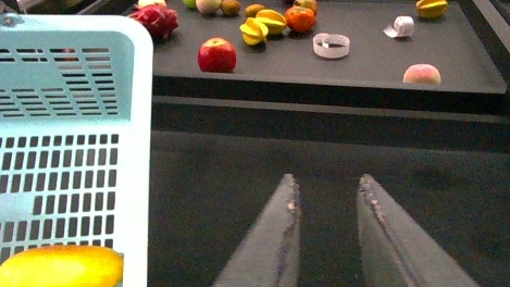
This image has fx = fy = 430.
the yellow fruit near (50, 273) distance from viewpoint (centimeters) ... 40
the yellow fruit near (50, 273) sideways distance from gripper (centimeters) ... left: 22
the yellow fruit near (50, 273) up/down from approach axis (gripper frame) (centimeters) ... down: 28
